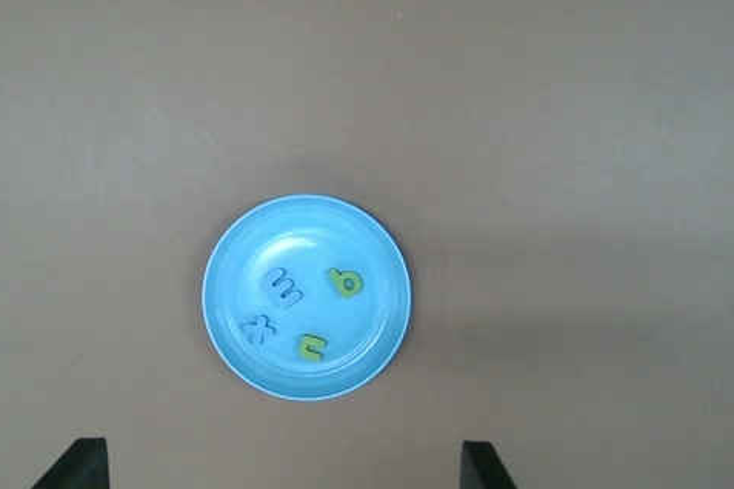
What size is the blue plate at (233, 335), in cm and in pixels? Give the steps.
Actual size ≈ 20.1 cm
Opposite edges: (202, 298), (411, 298)
Apparent size = 411 - 202 = 209 px
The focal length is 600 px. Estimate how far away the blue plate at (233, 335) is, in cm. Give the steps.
Distance from the camera = focal length * actual size / apparent size = 600 * 20.1 / 209 = 57.7 cm
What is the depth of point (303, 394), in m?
0.58
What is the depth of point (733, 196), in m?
0.59
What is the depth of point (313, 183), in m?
0.59
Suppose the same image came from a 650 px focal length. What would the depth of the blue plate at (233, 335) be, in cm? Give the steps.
Distance from the camera = focal length * actual size / apparent size = 650 * 20.1 / 209 = 62.5 cm
